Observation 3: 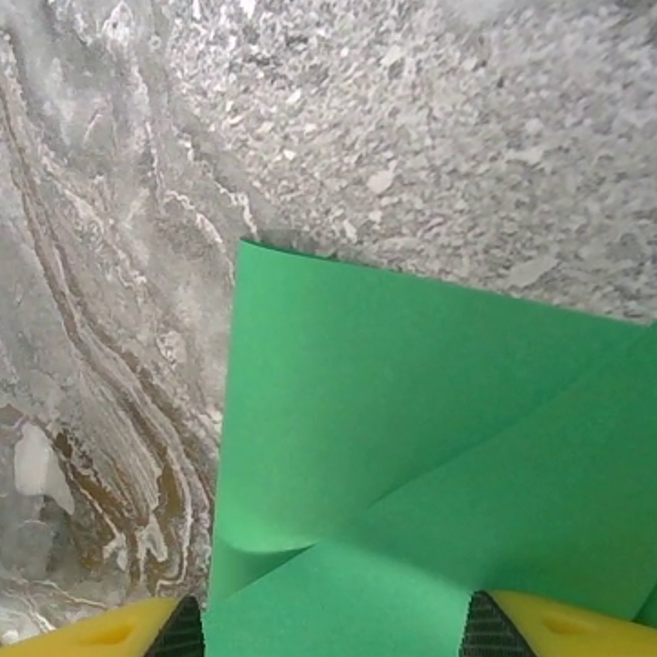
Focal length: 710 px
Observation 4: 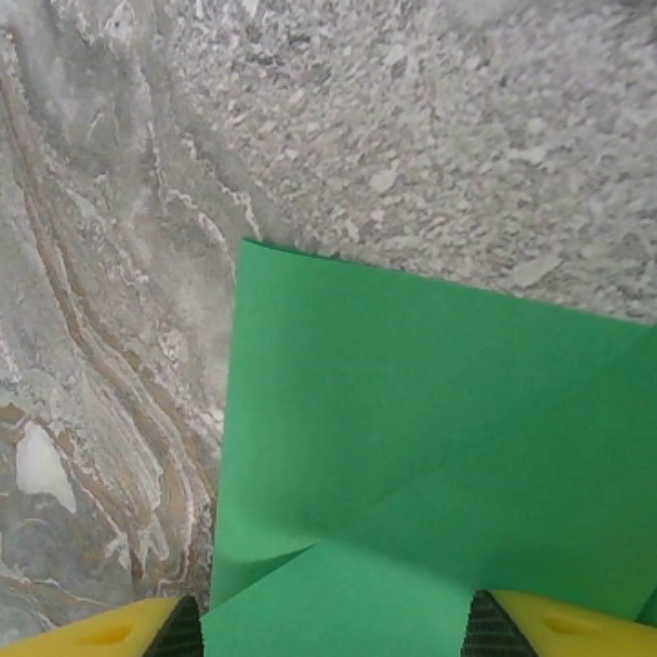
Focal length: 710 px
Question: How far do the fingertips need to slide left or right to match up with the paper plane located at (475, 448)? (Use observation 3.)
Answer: 1.7 cm to the right, roughly.

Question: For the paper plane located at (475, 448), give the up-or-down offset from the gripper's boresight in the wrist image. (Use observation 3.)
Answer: Offset is 2.4 cm up.

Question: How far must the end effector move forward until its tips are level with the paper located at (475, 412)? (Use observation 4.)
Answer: That'd be 0.7 cm.

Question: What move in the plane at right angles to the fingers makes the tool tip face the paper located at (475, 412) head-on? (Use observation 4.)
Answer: Adjust 1.7 cm to the right and 2.8 cm up.

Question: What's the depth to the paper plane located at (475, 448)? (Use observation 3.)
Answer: The paper plane located at (475, 448) sits about 8.7 cm away.

